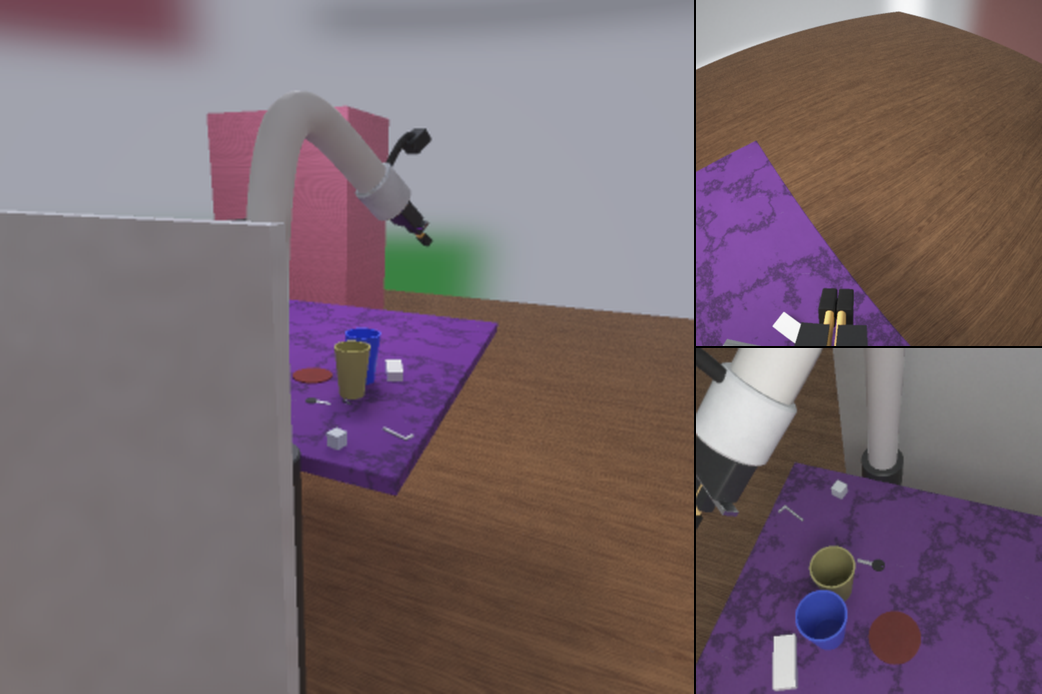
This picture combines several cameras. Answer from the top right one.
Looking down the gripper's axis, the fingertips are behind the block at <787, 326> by 195 millimetres.
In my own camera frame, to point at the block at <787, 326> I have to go down.
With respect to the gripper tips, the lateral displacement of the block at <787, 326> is 102 millimetres left.
